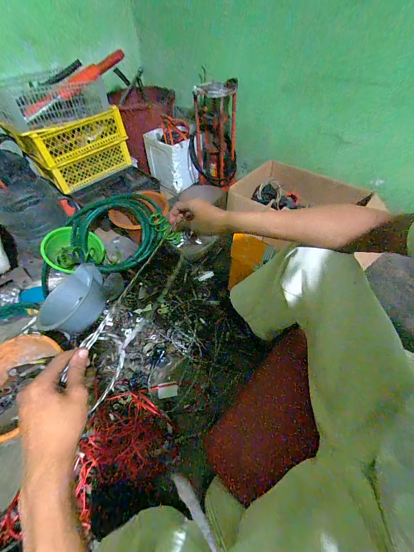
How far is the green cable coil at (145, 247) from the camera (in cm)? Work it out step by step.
Edge pixels: (69, 225), (167, 225)
Actual span ~ 41.7 cm
Span in pixels = 167 - 69 = 98 px
Focal length ~ 230 px
Distance = focal length * actual span / span in pixels = 230 * 41.7 / 98 = 97.9 cm
